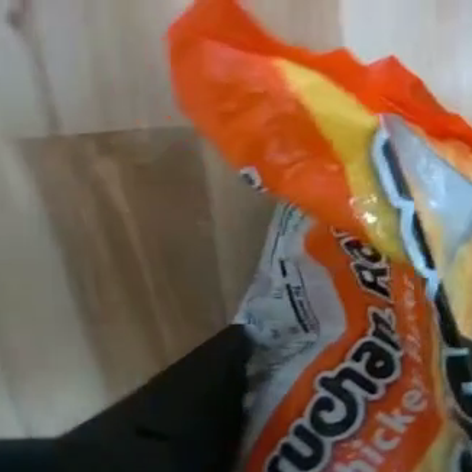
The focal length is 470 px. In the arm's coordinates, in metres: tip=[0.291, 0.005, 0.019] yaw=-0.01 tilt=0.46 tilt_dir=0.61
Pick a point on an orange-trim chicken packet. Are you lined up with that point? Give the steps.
Orange-trim chicken packet: at (367, 362)
Spot straight below the gripper: (334, 347)
Gap right in the picture ≈ -0.008 m (as if seen from straight overhead; perspective puts the point's pixel right of the landing spot)
Gap up in the picture ≈ 0.005 m (as if seen from straight overhead; perspective puts the point's pixel below the landing spot)
Picture right, in the arm's axes = (cos(yaw), sin(yaw)) = (cos(-0.01), sin(-0.01)) = (1.000, -0.010)
Picture up, in the arm's axes = (-sin(yaw), cos(yaw)) = (0.010, 1.000)
Move = gap right × picture right + gap up × picture up = -0.008 × (1.000, -0.010) + 0.005 × (0.010, 1.000) = (-0.008, 0.005) m
Target = tip + move = (0.291, 0.005) + (-0.008, 0.005) = (0.283, 0.010) m
Length of the move = √((-0.008)² + 0.005²) = 0.009 m
Lined up (within 0.02 m)? 0.009 < 0.02, so yes
